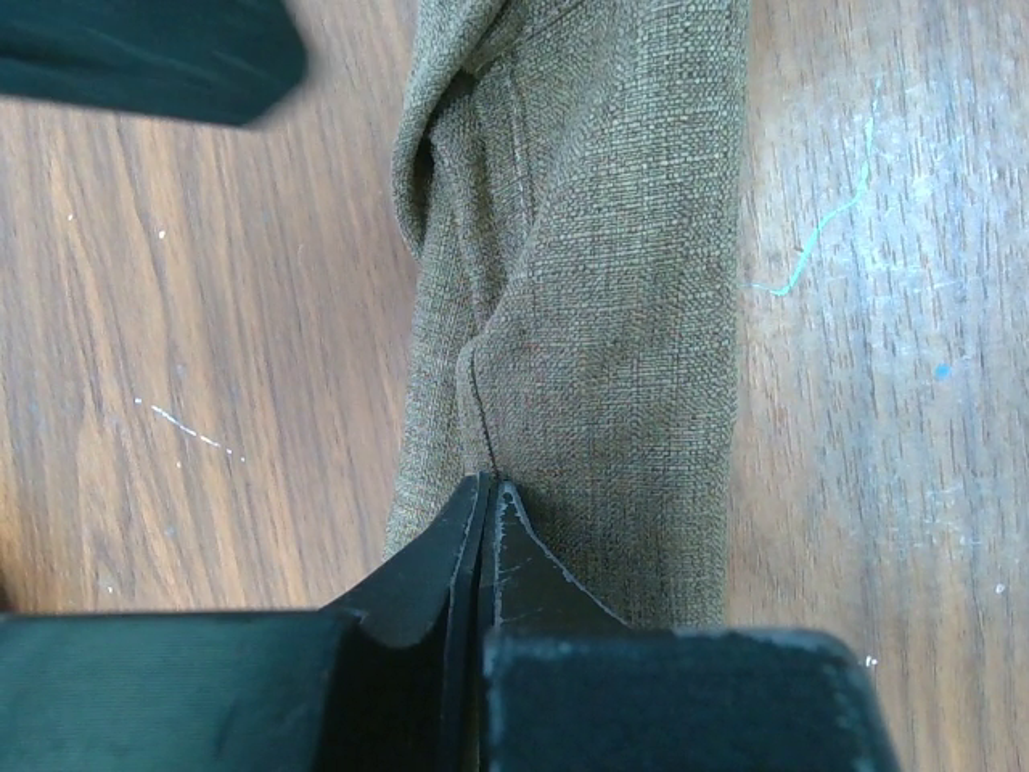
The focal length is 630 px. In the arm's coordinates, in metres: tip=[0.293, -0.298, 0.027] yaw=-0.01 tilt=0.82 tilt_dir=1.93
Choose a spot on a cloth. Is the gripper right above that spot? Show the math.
Cloth: pixel (566, 164)
Spot straight below the gripper: (510, 482)
Gap right in the image ~ 0.019 m
Gap up in the image ~ 0.073 m
Image right, in the arm's axes = (cos(yaw), sin(yaw)) = (cos(-0.01), sin(-0.01)) = (1.000, -0.010)
Image up, in the arm's axes = (-sin(yaw), cos(yaw)) = (0.010, 1.000)
Move = gap right * image right + gap up * image up = 0.019 * (1.000, -0.010) + 0.073 * (0.010, 1.000) = (0.020, 0.073) m
Goal = tip + move = (0.293, -0.298) + (0.020, 0.073) = (0.313, -0.225) m
Length of the move = sqrt(0.020**2 + 0.073**2) = 0.076 m
Lined up (within 0.02 m)? 0.076 >= 0.02, so no
